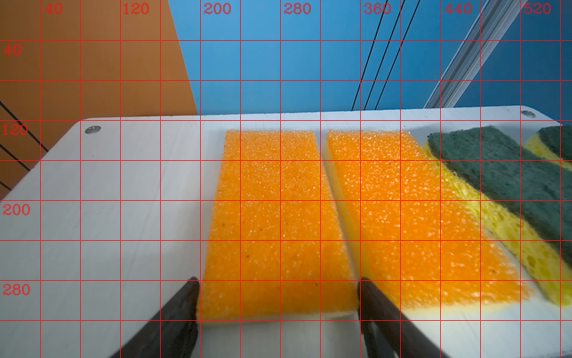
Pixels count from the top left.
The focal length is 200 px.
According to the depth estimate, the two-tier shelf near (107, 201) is 13 centimeters from the camera.
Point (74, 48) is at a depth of 22 centimeters.
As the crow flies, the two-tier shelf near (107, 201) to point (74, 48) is 20 centimeters.
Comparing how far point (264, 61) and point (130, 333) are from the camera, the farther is point (264, 61).
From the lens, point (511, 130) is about 21 centimeters away.
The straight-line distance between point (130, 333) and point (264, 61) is 32 centimeters.
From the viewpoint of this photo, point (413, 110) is 23 centimeters away.
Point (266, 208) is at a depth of 11 centimeters.
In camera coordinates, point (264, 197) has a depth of 11 centimeters.
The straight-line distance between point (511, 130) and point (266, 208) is 27 centimeters.
